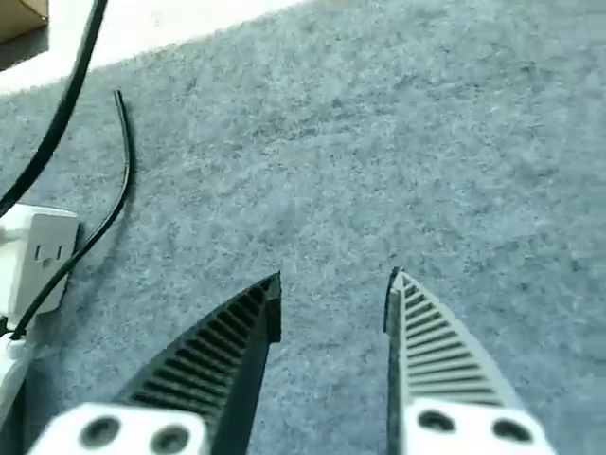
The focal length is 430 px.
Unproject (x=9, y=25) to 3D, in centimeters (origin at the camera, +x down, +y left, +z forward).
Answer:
(-11.4, 16.4, 23.8)

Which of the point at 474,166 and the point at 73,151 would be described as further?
the point at 73,151

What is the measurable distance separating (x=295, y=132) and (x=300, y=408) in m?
0.114

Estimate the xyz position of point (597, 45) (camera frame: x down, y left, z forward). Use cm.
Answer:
(-6.9, -11.1, 16.0)

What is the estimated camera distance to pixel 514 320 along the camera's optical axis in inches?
5.92

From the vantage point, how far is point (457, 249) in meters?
0.160

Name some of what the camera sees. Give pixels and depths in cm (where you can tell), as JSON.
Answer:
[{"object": "white outlet block", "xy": [36, 258], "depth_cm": 19.0}, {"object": "black cord", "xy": [127, 178]}, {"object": "carpet", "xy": [427, 142], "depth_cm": 17.1}]

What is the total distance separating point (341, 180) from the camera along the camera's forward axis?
0.583 feet

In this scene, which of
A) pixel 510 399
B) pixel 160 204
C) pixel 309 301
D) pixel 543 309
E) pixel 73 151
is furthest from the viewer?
pixel 73 151

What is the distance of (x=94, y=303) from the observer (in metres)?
0.201

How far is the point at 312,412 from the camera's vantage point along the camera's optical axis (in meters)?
0.163

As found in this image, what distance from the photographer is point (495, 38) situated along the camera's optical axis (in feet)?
0.561

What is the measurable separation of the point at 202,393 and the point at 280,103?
5.51 inches

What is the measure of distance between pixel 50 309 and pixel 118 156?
0.260 feet

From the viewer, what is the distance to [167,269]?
19.3cm

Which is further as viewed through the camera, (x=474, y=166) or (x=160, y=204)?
(x=160, y=204)

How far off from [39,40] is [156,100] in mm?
97

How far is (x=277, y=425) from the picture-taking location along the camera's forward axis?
6.54 inches
